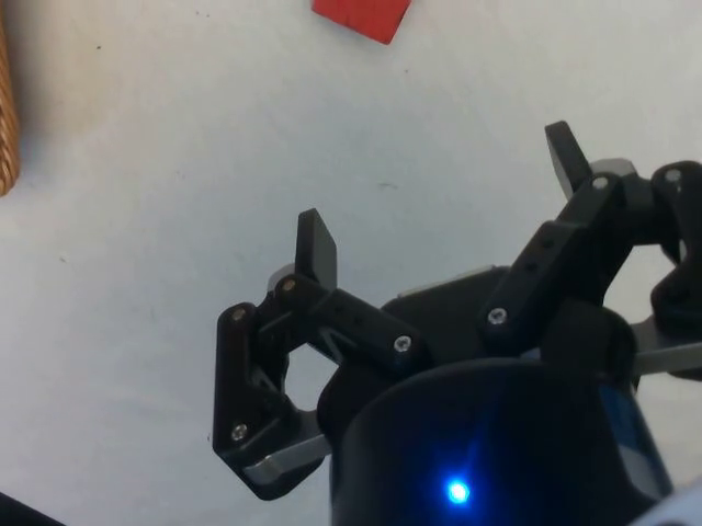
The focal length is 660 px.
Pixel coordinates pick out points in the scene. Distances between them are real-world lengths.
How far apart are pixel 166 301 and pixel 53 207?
11.7 centimetres

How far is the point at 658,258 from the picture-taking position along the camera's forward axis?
1.886 ft

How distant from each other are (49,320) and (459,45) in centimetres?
39.6

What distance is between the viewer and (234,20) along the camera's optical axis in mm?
419

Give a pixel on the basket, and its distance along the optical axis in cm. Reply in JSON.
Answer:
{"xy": [6, 122], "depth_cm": 38.8}

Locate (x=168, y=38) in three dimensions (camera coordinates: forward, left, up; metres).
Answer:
(0.424, 0.117, 0.149)

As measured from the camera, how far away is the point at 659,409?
2.341 ft

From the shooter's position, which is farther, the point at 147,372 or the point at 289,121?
the point at 147,372

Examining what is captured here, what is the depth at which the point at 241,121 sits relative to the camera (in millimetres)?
462

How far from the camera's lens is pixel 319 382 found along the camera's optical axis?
643mm

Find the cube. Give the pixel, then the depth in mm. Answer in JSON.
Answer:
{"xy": [362, 16], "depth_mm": 372}

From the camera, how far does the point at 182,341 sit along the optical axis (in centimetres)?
59.3

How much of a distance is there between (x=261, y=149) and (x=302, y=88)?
5.5 cm

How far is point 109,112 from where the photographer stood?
452 mm

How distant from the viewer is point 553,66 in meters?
0.456

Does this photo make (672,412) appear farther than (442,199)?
Yes

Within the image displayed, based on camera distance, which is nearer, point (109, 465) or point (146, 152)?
point (146, 152)

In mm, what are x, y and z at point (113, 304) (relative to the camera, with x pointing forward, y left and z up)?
(559, 200, -24)

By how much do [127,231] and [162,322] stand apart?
0.321 feet
